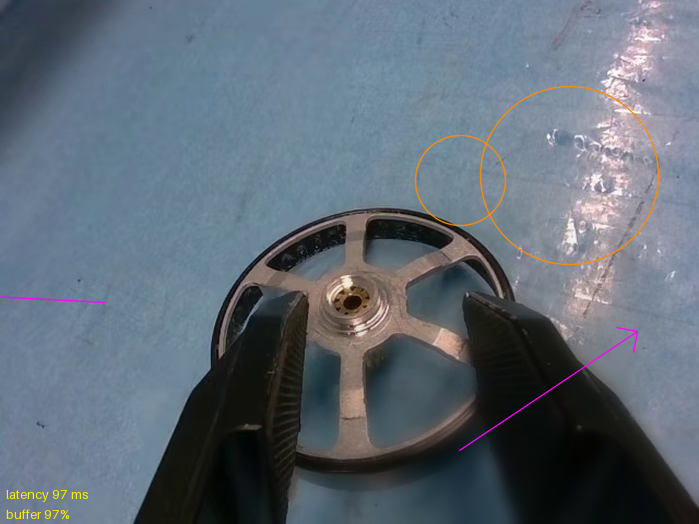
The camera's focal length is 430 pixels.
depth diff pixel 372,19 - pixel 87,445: 5 centimeters
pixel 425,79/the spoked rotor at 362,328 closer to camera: the spoked rotor at 362,328
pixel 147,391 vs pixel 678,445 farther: pixel 147,391
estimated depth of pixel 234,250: 17 centimeters
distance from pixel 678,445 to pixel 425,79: 15 centimeters
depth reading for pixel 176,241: 18 centimeters
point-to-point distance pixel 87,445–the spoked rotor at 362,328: 11 centimeters
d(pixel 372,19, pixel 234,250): 13 centimeters
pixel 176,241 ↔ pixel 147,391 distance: 6 centimeters
